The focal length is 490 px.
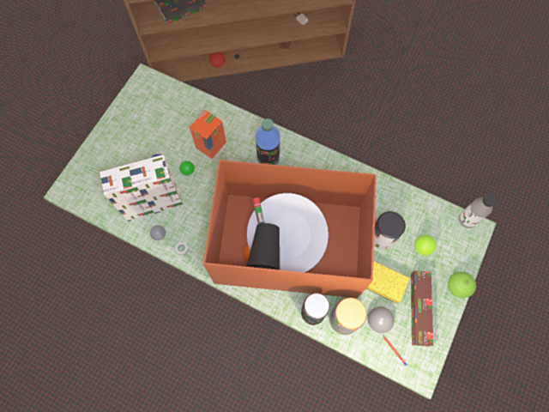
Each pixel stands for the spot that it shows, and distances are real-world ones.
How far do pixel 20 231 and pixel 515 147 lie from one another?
2.189m

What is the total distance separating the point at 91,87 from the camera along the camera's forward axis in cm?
231.3

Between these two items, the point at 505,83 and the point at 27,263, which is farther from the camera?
the point at 505,83

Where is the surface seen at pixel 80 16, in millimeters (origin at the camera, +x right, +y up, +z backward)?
(-972, 947, -2457)

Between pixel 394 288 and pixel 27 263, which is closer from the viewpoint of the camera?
pixel 394 288

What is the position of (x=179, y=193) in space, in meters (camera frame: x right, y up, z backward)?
(-0.265, 0.035, -1.371)

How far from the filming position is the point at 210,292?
197.5cm

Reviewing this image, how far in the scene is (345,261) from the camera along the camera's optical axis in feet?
4.343

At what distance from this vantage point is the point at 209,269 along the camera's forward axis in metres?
1.138

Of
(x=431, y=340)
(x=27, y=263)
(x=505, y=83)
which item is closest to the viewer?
(x=431, y=340)

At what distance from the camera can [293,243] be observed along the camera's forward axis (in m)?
1.255

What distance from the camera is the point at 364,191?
1.273m

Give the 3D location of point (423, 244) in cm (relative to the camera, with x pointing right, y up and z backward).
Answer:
(39.0, -10.0, -128.8)

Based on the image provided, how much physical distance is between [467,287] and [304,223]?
44.2 cm

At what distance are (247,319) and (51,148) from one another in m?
1.165

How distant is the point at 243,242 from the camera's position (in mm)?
1342

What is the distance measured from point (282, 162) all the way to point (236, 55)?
112.1 centimetres

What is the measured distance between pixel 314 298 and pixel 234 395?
868 mm

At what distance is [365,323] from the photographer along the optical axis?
1.270 meters

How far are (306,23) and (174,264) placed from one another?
1.384 metres

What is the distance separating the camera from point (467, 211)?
1.307 metres

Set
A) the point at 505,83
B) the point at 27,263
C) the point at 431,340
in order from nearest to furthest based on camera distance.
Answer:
the point at 431,340
the point at 27,263
the point at 505,83

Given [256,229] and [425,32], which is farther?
[425,32]
